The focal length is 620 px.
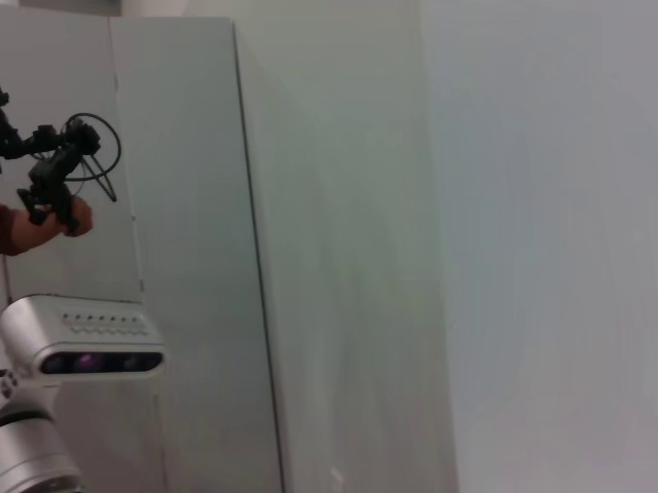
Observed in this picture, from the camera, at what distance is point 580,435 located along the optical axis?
57.4cm

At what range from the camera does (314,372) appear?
178.0cm

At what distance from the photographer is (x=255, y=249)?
2.125 metres

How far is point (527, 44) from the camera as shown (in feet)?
1.858

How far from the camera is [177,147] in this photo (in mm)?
2038

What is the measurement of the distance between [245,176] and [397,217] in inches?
38.31

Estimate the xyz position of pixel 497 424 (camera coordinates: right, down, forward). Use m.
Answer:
(0.179, 0.197, 0.697)

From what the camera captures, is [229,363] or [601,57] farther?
[229,363]

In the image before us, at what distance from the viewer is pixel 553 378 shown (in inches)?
23.54

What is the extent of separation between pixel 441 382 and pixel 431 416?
90mm

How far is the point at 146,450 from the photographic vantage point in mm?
2121

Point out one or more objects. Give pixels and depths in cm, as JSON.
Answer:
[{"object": "pale wall", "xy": [463, 248], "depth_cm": 71.0}]

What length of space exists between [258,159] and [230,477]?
1110mm

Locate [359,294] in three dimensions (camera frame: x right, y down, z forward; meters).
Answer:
(0.054, 0.107, 1.440)

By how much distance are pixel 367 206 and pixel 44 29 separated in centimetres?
125.5

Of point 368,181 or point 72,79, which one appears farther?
point 72,79

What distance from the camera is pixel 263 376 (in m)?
2.176

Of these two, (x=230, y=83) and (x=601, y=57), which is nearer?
(x=601, y=57)
